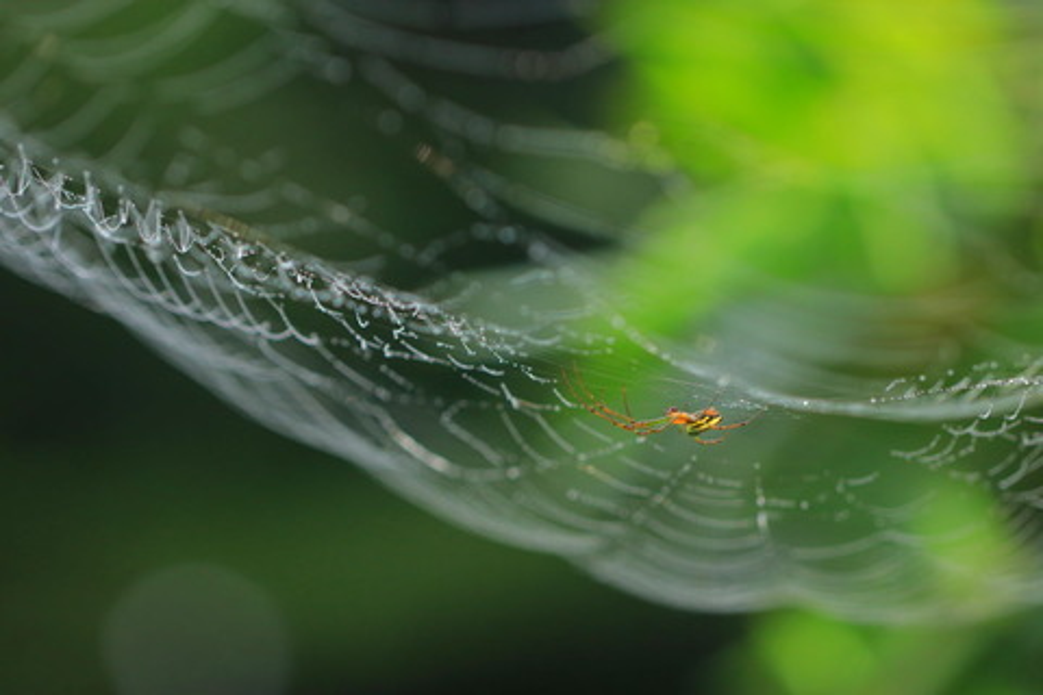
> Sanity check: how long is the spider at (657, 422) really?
close to 2.0 centimetres
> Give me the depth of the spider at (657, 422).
24.6 centimetres, roughly.
